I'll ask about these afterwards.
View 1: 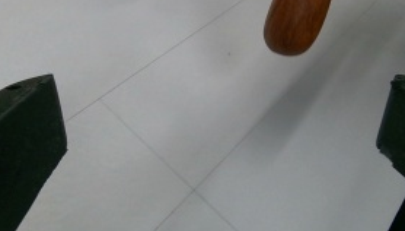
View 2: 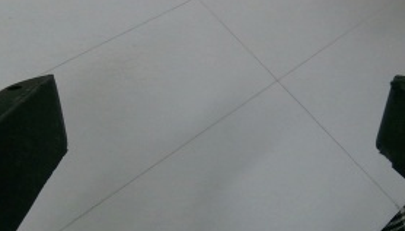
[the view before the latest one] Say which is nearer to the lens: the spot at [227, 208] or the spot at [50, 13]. the spot at [227, 208]
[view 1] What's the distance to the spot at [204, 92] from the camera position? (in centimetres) 24.0 cm
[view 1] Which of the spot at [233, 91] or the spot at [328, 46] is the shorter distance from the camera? the spot at [233, 91]
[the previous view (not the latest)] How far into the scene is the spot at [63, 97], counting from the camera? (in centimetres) 22.1 cm
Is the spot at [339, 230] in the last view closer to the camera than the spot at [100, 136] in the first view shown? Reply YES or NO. YES
